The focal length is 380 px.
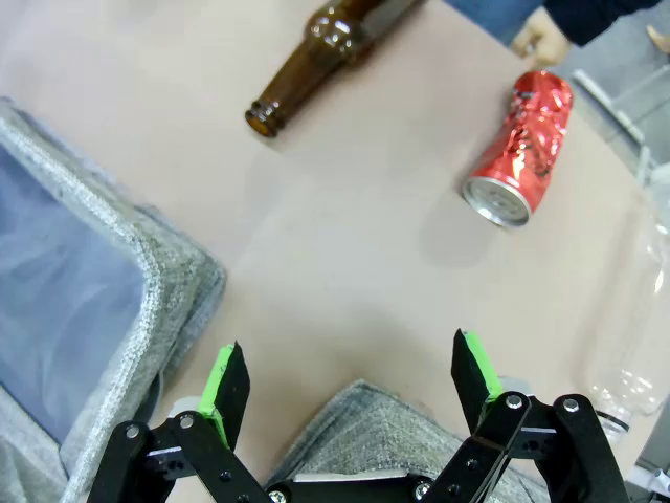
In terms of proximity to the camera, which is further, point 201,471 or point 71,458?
point 71,458

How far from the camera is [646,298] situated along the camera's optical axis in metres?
0.287

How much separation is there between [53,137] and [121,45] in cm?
9.4

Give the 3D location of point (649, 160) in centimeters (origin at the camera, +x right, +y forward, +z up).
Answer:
(128.0, 113.3, 40.2)

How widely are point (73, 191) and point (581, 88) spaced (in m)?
1.599

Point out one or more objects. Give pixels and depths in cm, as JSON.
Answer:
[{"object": "red can", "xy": [520, 147], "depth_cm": 23.2}]

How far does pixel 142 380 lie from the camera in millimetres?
158

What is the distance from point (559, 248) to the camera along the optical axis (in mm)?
275

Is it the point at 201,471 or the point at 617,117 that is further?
the point at 617,117

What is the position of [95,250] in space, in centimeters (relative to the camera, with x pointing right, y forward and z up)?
(-16.4, 22.5, 0.6)

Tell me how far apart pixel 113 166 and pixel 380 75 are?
211mm

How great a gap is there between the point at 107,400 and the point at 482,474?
138 millimetres

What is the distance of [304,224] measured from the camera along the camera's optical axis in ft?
0.823

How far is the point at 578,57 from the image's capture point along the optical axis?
107.4 cm

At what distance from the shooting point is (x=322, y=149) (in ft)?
0.843

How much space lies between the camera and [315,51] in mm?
222

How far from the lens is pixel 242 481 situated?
0.077 meters

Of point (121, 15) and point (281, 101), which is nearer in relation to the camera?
point (281, 101)
